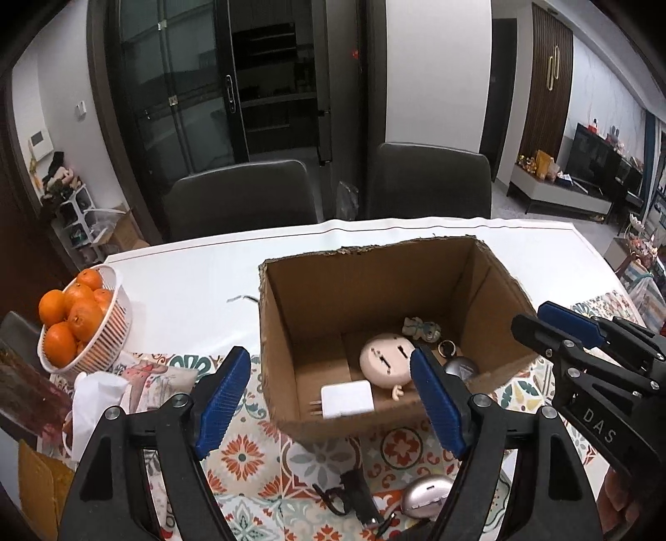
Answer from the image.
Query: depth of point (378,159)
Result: Maybe 25.1 inches.
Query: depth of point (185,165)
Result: Maybe 48.1 inches.
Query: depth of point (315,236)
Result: Maybe 19.9 inches.
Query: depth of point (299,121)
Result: Maybe 103.2 inches.
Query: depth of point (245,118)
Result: Maybe 98.4 inches.
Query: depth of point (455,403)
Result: Maybe 2.7 inches.
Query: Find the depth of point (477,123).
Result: Around 41.1 inches.
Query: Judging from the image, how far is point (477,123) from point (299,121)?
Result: Approximately 88.1 inches.
